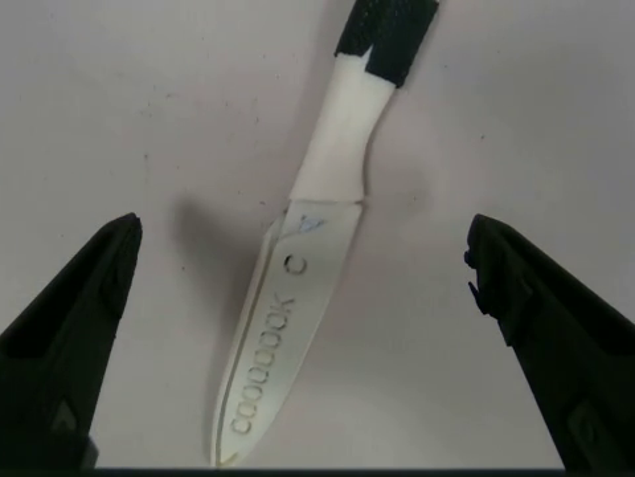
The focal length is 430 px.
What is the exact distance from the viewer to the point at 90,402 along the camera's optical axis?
83mm

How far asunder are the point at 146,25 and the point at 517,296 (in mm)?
125

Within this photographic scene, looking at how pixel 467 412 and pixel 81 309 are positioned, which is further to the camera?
pixel 467 412

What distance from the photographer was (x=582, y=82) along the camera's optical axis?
13.8 cm

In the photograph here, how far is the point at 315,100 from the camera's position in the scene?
0.13m

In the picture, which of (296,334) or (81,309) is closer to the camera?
(81,309)

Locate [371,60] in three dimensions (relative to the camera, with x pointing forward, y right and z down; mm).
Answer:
(125, 15, -51)

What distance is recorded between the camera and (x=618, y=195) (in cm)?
14.9

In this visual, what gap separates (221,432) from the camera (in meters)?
0.16

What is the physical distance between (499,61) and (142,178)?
4.60 inches

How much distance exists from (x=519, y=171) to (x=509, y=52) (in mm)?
36

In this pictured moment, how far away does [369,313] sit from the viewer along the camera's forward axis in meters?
0.15

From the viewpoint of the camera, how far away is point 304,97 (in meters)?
0.13

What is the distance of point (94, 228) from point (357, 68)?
0.325 ft

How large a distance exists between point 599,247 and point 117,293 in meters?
0.15

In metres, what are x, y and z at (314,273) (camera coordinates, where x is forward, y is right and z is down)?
(0.145, -0.002, 0.012)

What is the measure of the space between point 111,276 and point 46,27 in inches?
3.37

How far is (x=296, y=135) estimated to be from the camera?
13.6 cm

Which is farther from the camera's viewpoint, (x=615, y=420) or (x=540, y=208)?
(x=540, y=208)

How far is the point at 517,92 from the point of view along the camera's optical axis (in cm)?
13.8

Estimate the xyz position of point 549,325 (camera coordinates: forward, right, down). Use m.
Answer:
(0.089, 0.045, 0.017)
